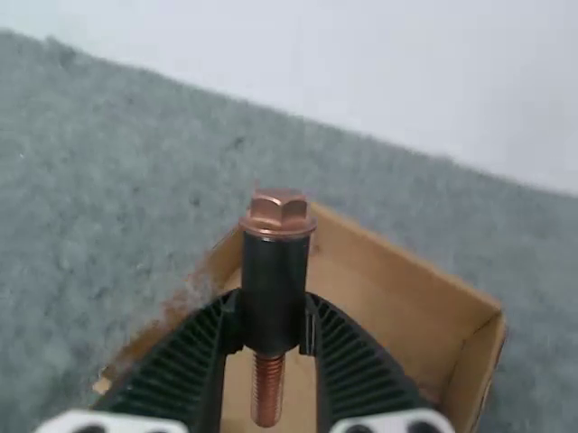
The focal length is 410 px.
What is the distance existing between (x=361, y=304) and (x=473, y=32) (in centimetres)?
23.6

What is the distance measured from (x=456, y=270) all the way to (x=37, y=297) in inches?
13.10

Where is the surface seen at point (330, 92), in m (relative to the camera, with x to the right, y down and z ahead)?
(0.033, -0.128, 0.417)

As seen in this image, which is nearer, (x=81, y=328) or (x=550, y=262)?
(x=81, y=328)

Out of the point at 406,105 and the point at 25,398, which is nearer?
the point at 25,398

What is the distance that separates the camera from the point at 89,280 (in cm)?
30.0

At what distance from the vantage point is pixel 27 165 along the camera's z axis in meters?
0.361

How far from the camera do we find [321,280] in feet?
1.078

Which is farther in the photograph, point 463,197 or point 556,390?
point 463,197

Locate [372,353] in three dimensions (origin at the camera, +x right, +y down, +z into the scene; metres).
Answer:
(0.018, 0.032, 0.096)

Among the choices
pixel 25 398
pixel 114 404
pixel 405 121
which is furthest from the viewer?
pixel 405 121

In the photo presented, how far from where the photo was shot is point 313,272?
331mm

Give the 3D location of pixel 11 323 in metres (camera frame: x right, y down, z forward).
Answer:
(-0.193, 0.072, 0.275)

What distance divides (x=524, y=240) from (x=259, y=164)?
0.865 feet

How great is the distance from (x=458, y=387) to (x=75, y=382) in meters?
0.247

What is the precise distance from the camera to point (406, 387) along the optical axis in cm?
8.5

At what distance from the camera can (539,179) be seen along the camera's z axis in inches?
16.54

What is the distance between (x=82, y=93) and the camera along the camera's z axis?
1.397ft

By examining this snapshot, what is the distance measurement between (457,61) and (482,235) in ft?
0.526

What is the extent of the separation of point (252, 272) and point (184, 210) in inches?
9.81

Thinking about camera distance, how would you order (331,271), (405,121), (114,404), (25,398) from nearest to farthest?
(114,404) → (25,398) → (331,271) → (405,121)

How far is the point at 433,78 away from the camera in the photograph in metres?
0.371

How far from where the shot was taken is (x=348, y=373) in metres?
0.090
